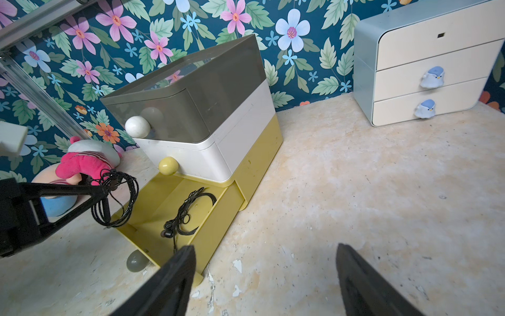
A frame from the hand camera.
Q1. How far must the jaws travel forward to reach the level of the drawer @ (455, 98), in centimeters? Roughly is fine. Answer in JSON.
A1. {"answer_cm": 27}

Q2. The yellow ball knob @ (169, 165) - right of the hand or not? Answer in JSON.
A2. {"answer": false}

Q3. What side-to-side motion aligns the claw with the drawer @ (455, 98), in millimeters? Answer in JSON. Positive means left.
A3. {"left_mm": -349}

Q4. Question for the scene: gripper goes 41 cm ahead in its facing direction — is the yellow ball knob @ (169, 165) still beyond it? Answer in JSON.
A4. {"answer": false}

